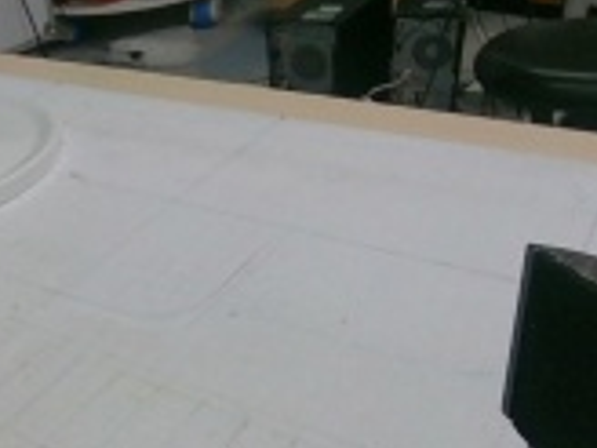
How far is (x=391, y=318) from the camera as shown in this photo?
0.345 m

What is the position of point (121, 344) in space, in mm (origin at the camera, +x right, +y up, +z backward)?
(-75, -51, -327)

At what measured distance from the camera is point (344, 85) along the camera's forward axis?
6.083 feet

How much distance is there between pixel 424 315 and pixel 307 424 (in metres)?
0.083

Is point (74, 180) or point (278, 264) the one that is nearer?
point (278, 264)

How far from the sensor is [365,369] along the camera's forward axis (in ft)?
1.037

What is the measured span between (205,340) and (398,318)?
8.1 cm

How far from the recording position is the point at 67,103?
57.6 centimetres

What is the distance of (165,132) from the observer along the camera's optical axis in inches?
20.63

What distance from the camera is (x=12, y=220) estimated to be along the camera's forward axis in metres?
0.421

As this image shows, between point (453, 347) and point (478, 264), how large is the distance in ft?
0.216

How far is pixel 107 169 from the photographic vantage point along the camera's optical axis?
478 mm

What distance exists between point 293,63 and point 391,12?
0.365 m

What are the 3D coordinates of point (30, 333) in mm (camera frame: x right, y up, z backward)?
(-118, -48, -333)

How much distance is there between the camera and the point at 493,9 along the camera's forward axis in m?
2.983

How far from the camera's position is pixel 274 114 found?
54.7 centimetres

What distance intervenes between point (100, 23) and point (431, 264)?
296.4 centimetres

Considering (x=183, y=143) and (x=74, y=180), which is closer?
(x=74, y=180)

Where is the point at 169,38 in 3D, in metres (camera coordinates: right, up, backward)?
(-0.507, 0.719, -3.065)

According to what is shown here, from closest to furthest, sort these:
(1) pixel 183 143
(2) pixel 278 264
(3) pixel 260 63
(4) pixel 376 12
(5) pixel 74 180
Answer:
(2) pixel 278 264
(5) pixel 74 180
(1) pixel 183 143
(4) pixel 376 12
(3) pixel 260 63

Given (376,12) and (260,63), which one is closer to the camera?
(376,12)

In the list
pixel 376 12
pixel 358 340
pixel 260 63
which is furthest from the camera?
pixel 260 63
